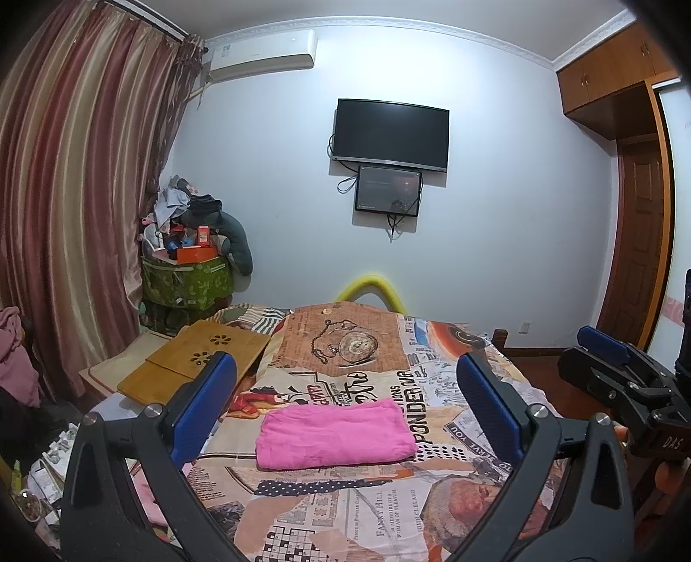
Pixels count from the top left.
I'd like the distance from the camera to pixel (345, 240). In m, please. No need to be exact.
About 1.7 m.

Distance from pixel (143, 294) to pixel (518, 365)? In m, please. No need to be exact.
Approximately 2.8 m.

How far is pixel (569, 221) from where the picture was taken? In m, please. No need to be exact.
The camera is 1.5 m from pixel (569, 221).

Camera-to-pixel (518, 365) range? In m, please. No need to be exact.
It's about 1.7 m away.

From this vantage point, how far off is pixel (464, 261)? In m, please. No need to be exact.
Around 1.7 m.

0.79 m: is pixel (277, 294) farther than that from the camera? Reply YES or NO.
YES

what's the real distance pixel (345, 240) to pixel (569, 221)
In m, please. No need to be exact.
approx 1.8 m

